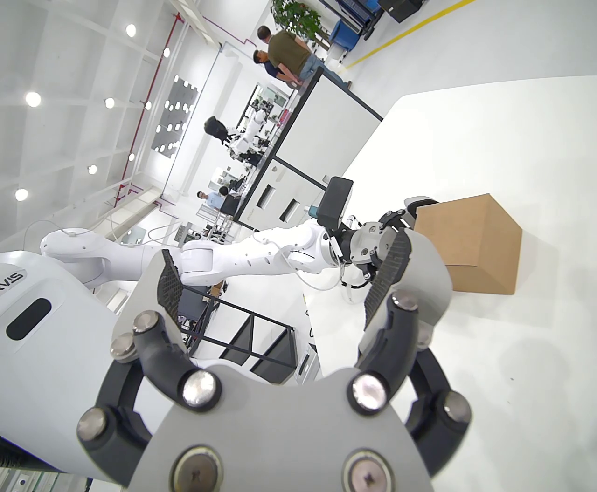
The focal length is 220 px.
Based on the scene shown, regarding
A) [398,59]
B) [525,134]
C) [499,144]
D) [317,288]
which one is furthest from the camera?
[398,59]

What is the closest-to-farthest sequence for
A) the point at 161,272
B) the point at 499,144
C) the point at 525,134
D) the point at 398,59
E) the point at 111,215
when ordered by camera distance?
the point at 161,272, the point at 525,134, the point at 499,144, the point at 398,59, the point at 111,215

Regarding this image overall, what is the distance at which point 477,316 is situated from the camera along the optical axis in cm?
24.9

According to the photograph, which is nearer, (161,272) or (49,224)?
(161,272)

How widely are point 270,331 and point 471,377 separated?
2042mm

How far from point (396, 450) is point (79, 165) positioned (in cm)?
562.1

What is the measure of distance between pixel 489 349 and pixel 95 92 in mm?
5524

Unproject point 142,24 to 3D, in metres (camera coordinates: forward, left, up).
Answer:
(3.729, 2.627, 3.771)

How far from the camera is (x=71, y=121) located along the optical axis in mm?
3476

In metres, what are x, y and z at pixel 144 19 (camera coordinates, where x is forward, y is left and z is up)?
(3.696, 2.580, 3.852)

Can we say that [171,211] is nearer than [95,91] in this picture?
No

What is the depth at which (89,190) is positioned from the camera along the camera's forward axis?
14.535ft

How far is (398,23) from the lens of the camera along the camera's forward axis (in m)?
2.64

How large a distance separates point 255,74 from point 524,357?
6.11 meters

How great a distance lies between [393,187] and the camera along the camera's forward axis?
0.49m

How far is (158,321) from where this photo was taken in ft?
0.25

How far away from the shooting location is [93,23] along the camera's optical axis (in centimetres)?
295.2

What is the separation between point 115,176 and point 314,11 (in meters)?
5.20

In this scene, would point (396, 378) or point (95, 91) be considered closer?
point (396, 378)

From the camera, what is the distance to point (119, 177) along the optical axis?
5.08 meters

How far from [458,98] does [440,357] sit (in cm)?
48.5

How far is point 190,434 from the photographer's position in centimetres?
4.9

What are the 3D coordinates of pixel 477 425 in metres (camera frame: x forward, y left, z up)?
(0.200, -0.185, -0.187)
